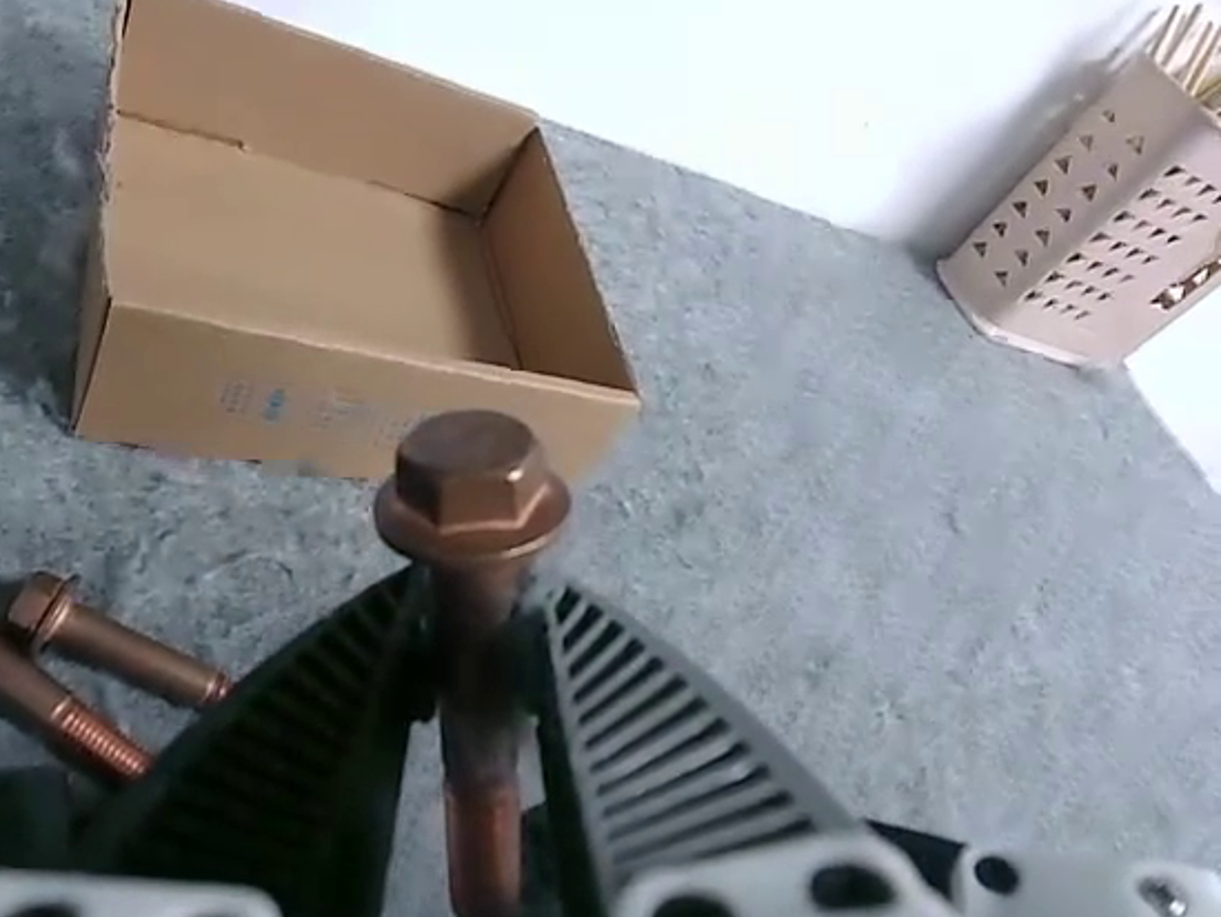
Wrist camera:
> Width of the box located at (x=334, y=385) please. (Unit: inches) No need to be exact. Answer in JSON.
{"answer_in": 6}
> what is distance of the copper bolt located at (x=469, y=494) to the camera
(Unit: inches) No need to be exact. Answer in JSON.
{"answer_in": 4}
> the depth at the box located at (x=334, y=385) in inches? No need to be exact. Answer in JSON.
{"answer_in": 10}
